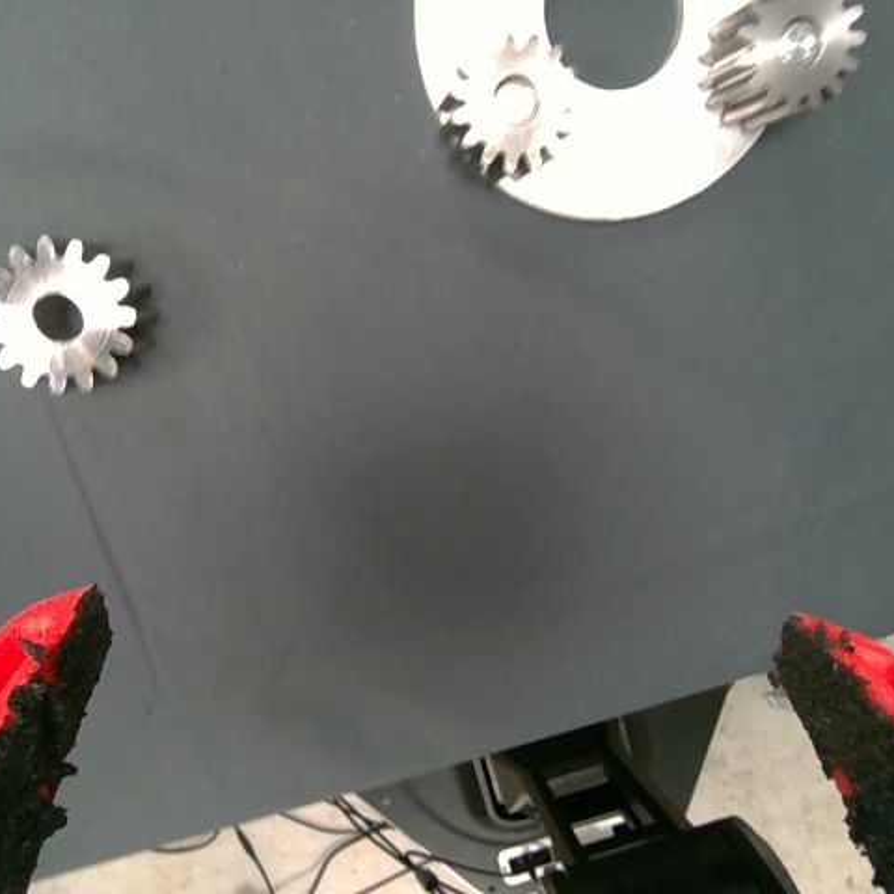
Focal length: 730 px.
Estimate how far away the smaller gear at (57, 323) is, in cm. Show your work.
True size ≈ 4.8 cm
Edges: (57, 254), (57, 393)
Size in the image = 393 - 254 = 139 px
Depth = focal length · true size / size in the image = 730 · 4.8 / 139 = 25.2 cm
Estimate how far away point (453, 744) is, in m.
0.326
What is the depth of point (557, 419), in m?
0.291
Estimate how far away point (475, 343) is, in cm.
28.1
